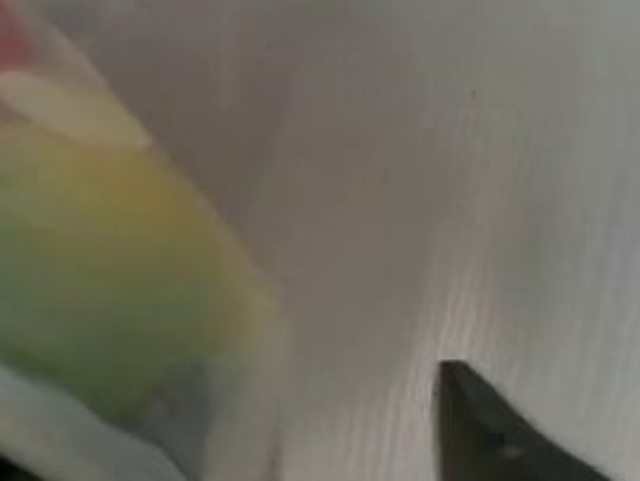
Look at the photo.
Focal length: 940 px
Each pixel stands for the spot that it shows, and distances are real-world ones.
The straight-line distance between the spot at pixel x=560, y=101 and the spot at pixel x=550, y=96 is 0.1 inches.
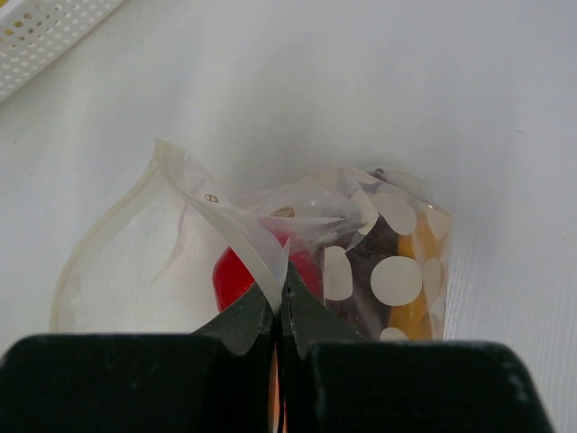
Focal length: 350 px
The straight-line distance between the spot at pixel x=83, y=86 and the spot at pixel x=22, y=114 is 3.1 inches.
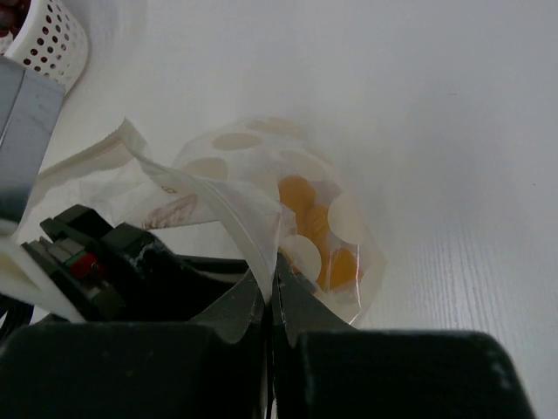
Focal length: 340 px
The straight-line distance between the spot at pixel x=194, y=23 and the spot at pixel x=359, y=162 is 9.3 inches.
